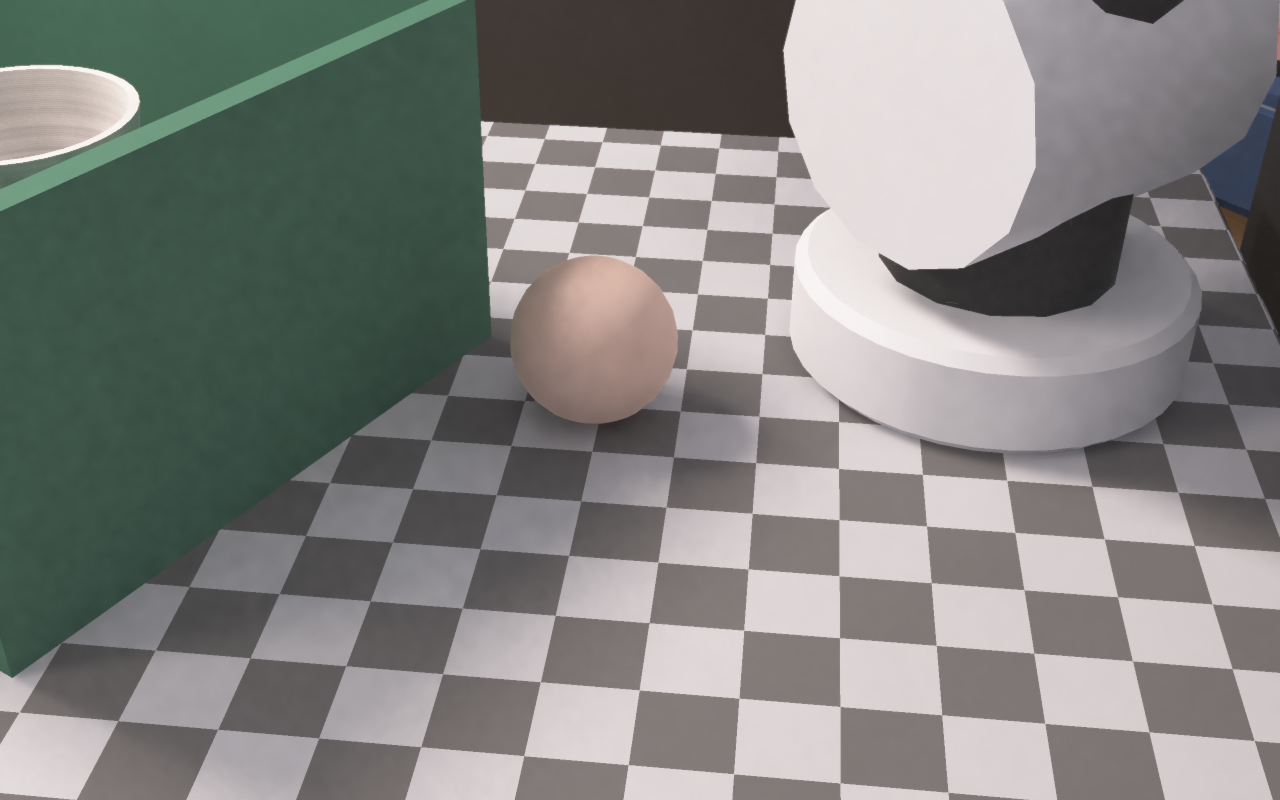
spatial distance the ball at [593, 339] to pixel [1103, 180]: 154mm
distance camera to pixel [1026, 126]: 408mm
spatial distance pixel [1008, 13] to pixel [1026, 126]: 30mm
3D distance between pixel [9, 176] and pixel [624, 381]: 191mm
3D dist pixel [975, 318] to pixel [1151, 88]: 86mm
